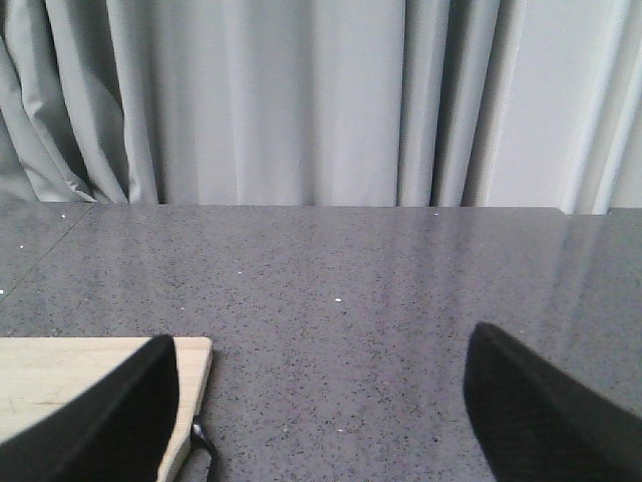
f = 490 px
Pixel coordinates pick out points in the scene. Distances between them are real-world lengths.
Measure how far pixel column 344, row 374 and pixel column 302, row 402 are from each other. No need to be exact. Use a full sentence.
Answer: The distance of pixel column 344, row 374 from pixel column 302, row 402 is about 5 cm.
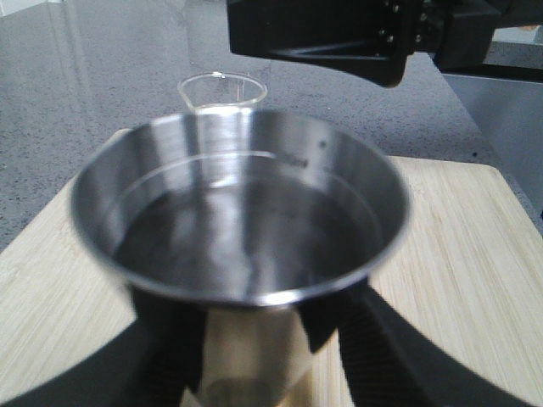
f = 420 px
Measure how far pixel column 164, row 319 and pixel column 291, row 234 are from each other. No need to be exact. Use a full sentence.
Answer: The distance of pixel column 164, row 319 from pixel column 291, row 234 is about 6 cm.
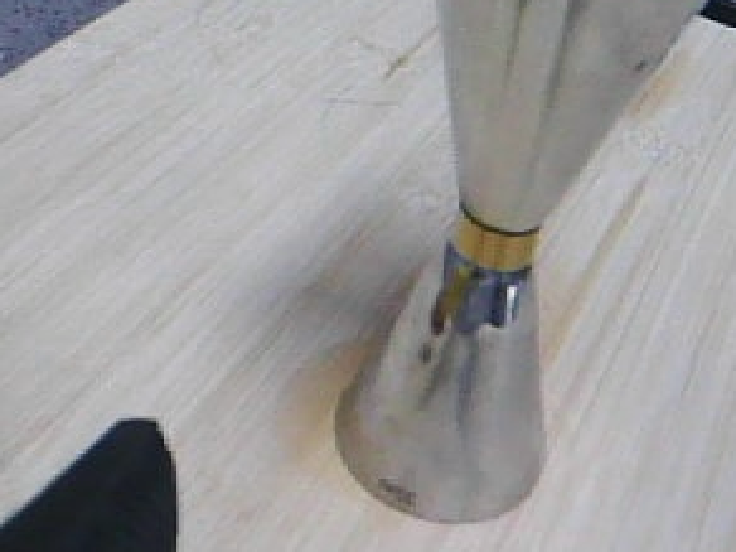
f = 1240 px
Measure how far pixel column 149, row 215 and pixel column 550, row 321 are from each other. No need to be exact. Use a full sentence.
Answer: The distance of pixel column 149, row 215 from pixel column 550, row 321 is about 9 cm.
